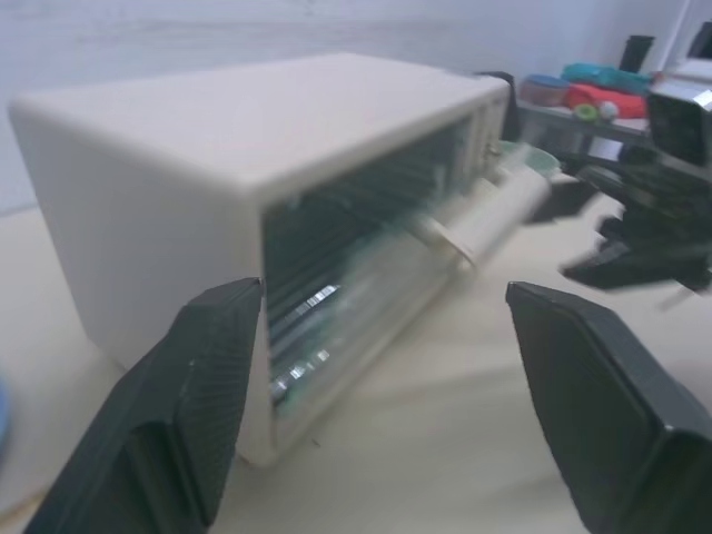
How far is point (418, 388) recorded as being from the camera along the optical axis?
29.7 centimetres

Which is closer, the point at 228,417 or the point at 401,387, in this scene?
the point at 228,417

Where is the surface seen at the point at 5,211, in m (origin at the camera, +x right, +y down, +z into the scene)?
(-0.390, -0.063, 0.481)

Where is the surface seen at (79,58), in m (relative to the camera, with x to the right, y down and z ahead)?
(-0.302, -0.231, 0.473)

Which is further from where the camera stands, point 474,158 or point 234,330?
point 474,158

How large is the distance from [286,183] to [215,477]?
10.5cm

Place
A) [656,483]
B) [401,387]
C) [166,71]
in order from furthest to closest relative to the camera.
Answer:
[166,71] → [401,387] → [656,483]

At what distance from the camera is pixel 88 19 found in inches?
18.28

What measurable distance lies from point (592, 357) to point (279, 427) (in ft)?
0.598

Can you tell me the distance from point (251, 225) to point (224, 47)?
0.531 metres

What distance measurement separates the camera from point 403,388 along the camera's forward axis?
296mm

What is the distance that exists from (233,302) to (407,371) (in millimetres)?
242

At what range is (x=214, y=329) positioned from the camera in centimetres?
7.3

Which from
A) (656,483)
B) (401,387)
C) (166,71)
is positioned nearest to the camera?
(656,483)

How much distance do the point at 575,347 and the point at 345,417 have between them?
0.716 ft

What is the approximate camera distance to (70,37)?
461 mm

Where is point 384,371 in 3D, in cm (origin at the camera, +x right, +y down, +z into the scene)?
(2.0, 7.1, 30.6)

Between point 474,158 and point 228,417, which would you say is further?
point 474,158

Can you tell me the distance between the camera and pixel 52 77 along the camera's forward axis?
1.524 feet

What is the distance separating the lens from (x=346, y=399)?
0.283 m

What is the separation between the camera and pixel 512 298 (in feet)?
0.328

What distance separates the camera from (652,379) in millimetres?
63

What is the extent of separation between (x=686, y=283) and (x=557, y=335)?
0.209 meters
